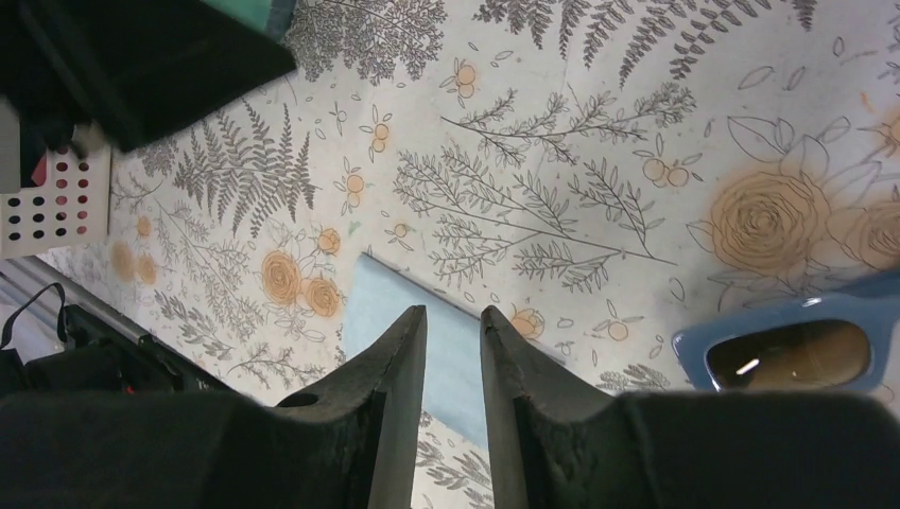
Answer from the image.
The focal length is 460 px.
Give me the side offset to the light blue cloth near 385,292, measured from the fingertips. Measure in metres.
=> Left 0.042 m.
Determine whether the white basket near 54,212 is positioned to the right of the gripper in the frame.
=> No.
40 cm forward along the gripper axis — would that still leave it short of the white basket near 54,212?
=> No.
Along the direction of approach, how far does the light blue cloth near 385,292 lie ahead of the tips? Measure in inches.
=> 3.3 in.
